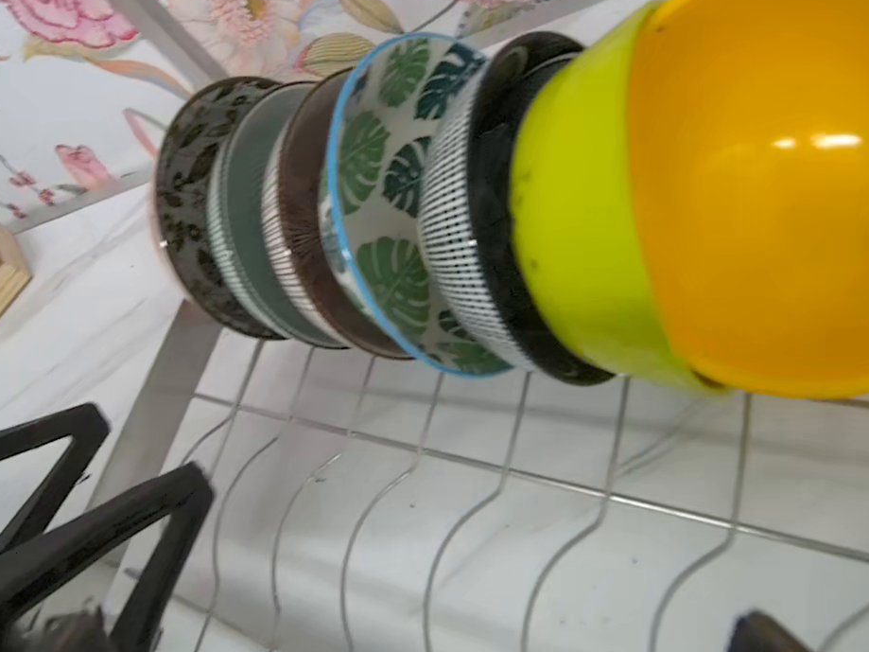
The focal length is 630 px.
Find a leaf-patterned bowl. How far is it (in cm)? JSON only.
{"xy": [397, 96], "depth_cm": 20.6}
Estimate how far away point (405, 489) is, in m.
0.297
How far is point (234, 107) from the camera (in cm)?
25.6
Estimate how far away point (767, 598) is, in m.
0.210
